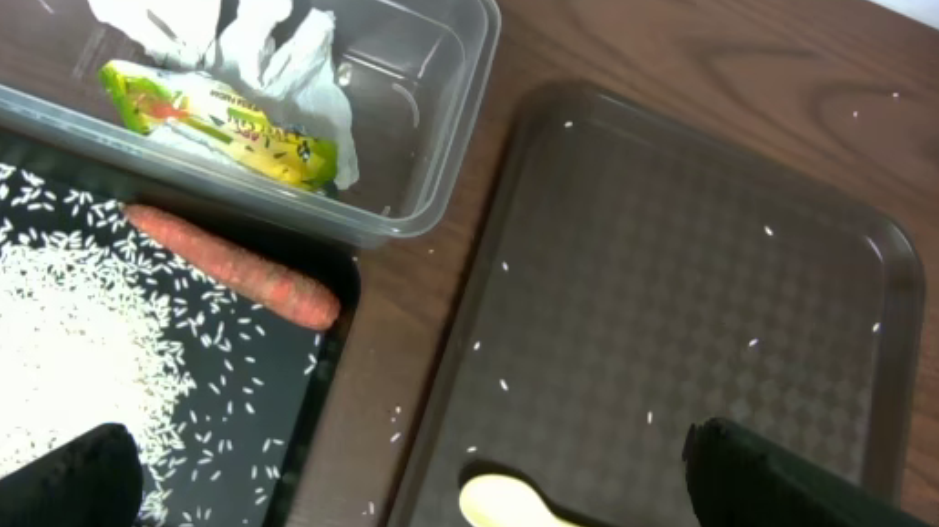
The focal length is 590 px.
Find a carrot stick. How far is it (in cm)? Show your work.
Position in the image: (298, 298)
Edges: (125, 211), (335, 316)
Size in pixels = √((335 − 125)² + (316 − 211)²) = 235 px
Physical size ≈ 13.0 cm
Distance = focal length × physical size / size in pixels = 590 × 13.0 / 235 = 32.6 cm
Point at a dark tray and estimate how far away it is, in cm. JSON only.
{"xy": [686, 287], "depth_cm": 38.2}
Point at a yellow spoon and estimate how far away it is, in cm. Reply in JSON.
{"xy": [504, 507], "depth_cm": 32.7}
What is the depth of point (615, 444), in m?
0.35
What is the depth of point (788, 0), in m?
0.44
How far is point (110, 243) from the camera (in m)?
0.33
